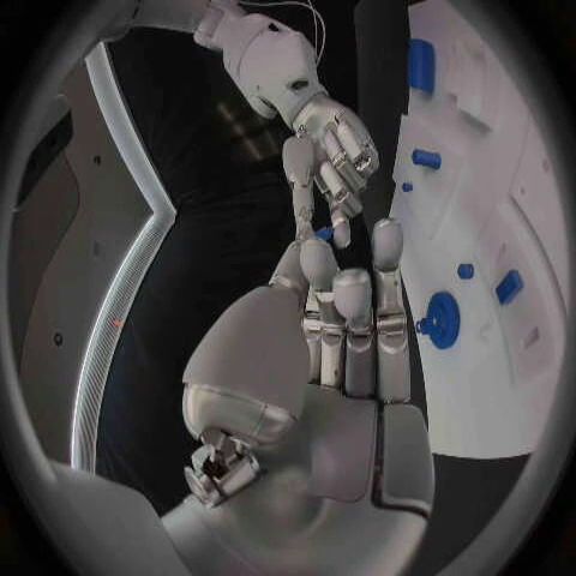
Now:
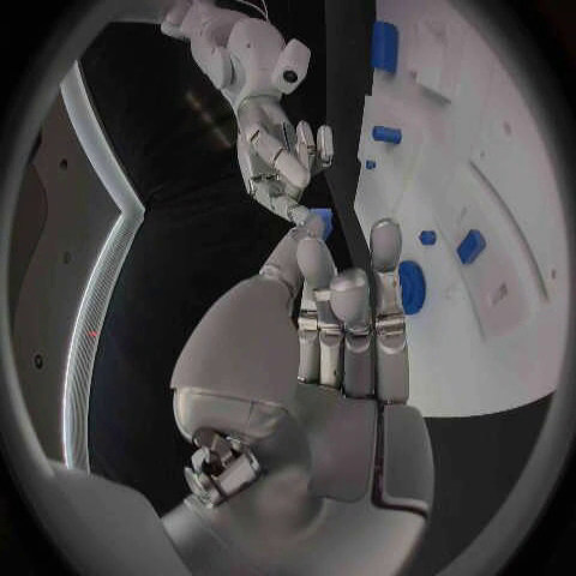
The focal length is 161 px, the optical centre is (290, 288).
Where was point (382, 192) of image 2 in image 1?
[418, 217]
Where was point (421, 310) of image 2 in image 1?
[454, 345]
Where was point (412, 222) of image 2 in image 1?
[450, 253]
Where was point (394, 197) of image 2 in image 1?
[431, 224]
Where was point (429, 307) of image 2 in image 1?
[462, 343]
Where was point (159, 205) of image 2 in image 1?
[189, 210]
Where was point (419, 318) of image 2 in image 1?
[451, 353]
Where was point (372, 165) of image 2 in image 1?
[409, 187]
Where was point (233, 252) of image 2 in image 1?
[261, 263]
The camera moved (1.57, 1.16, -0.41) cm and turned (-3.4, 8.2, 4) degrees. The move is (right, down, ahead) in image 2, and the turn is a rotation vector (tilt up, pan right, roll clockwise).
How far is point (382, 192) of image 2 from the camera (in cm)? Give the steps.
Same point in image 1: (418, 217)
Lens distortion: too large to triangulate
Estimated depth ≈ 23.0 cm
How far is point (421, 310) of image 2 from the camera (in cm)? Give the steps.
Same point in image 1: (454, 345)
Lens distortion: too large to triangulate
Estimated depth ≈ 17.0 cm
